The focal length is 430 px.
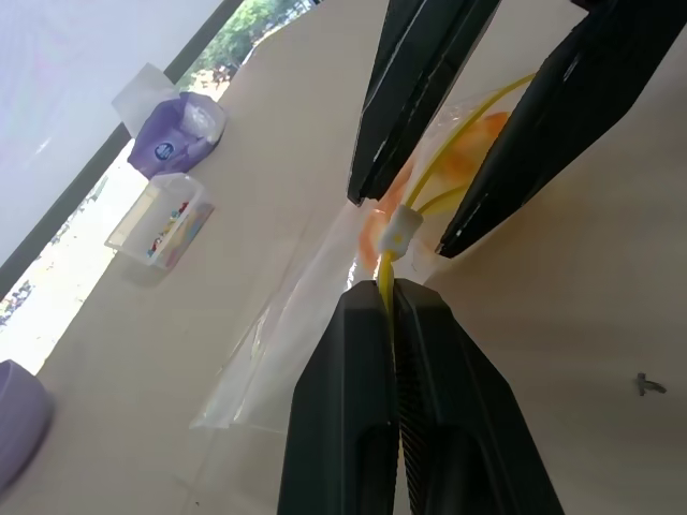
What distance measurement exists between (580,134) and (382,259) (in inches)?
1.85

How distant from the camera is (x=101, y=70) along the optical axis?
30.10 inches

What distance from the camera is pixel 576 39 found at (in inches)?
3.04

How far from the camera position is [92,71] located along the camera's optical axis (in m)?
0.755

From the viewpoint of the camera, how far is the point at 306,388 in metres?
0.069

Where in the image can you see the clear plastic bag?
[280, 322]

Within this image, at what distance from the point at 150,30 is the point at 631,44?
95.1cm

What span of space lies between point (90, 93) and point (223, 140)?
423 millimetres

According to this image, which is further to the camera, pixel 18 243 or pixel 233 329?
pixel 18 243

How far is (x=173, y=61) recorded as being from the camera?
852 millimetres

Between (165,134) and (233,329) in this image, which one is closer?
(233,329)

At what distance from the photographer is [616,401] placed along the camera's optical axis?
0.129 m

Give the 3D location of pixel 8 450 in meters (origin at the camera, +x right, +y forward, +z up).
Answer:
(-0.273, 0.340, -0.153)

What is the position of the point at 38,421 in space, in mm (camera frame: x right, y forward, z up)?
(-262, 357, -136)

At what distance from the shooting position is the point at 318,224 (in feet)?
0.904

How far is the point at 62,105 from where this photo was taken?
0.729 m

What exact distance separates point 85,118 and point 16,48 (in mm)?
134

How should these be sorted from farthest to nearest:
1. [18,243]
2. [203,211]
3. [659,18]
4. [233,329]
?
[18,243]
[203,211]
[233,329]
[659,18]
